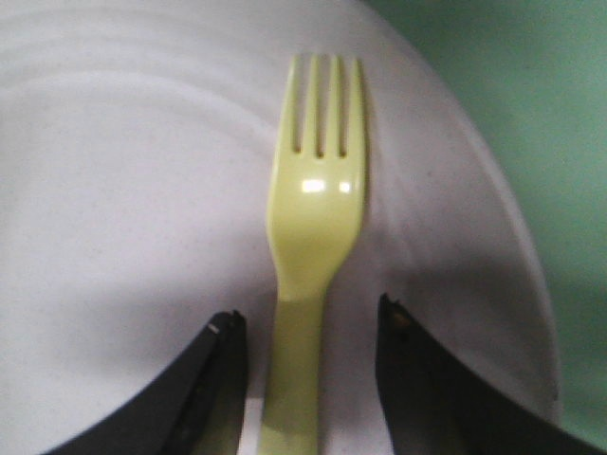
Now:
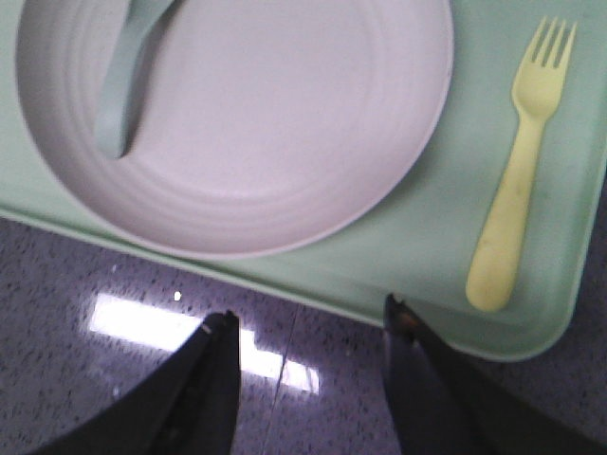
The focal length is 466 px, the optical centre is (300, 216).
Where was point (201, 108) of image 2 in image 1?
out of view
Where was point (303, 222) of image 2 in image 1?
out of view
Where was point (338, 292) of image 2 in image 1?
out of view
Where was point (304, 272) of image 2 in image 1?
out of view
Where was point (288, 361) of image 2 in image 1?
out of view
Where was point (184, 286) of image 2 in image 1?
out of view
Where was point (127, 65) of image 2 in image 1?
out of view
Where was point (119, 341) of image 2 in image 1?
out of view
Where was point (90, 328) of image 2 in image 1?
out of view
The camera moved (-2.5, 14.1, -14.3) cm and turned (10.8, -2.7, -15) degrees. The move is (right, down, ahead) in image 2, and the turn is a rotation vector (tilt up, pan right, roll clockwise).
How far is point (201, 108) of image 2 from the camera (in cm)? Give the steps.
In image 1: out of view, so can't triangulate
Depth ≈ 26.8 cm
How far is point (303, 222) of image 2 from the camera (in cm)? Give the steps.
In image 1: out of view, so can't triangulate
Depth ≈ 23.5 cm
